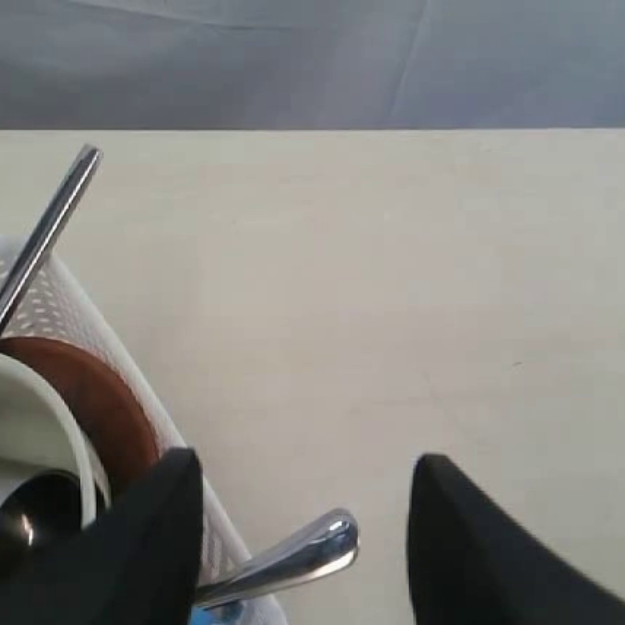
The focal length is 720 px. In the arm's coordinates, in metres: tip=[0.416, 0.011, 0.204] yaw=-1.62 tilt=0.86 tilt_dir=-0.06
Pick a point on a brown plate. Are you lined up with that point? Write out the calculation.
Brown plate: pixel (94, 411)
Spot straight below the gripper: (279, 616)
Gap right in the image ≈ -0.076 m
Gap up in the image ≈ 0.079 m
Image right, in the arm's axes = (cos(yaw), sin(yaw)) = (cos(-1.62), sin(-1.62)) = (-0.049, -0.999)
Image up, in the arm's axes = (-sin(yaw), cos(yaw)) = (0.999, -0.049)
Move = gap right × image right + gap up × image up = -0.076 × (-0.049, -0.999) + 0.079 × (0.999, -0.049) = (0.083, 0.072) m
Goal = tip + move = (0.416, 0.011) + (0.083, 0.072) = (0.499, 0.083) m
Distance to move = √(0.083² + 0.072²) = 0.110 m
Lined up (within 0.02 m)? 0.110 ≥ 0.02, so no
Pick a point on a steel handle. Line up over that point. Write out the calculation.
Steel handle: pixel (291, 558)
Spot straight below the gripper: (279, 616)
Gap right in the image ≈ 0.002 m
Gap up in the image ≈ 0.013 m
Image right, in the arm's axes = (cos(yaw), sin(yaw)) = (cos(-1.62), sin(-1.62)) = (-0.049, -0.999)
Image up, in the arm's axes = (-sin(yaw), cos(yaw)) = (0.999, -0.049)
Move = gap right × image right + gap up × image up = 0.002 × (-0.049, -0.999) + 0.013 × (0.999, -0.049) = (0.013, -0.003) m
Goal = tip + move = (0.416, 0.011) + (0.013, -0.003) = (0.429, 0.008) m
Distance to move = √(0.013² + (-0.003)²) = 0.013 m
Already lined up (within 0.02 m)? 0.013 < 0.02, so yes
